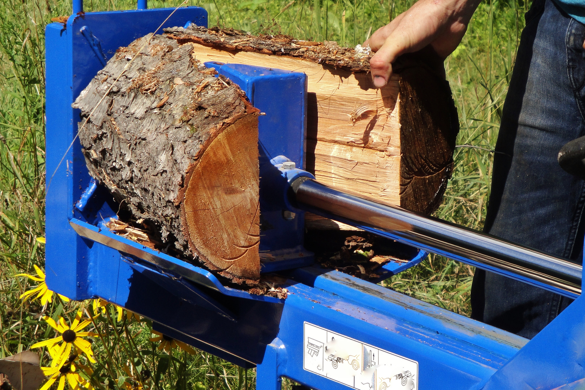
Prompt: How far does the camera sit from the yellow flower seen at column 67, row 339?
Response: 1.30 m.

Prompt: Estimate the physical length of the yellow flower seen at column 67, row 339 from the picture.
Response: 0.10 m.

